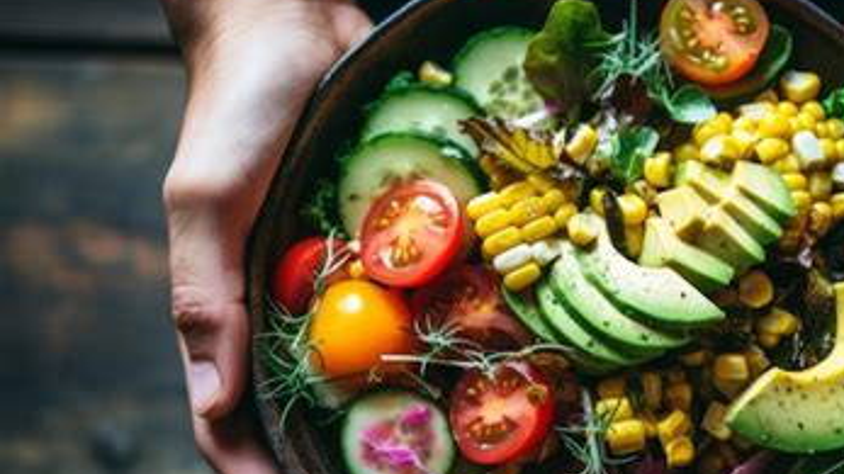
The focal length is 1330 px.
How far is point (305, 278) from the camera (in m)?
0.41
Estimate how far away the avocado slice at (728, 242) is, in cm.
38.1
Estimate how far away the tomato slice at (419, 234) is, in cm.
39.8
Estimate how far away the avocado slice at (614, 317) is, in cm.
38.2
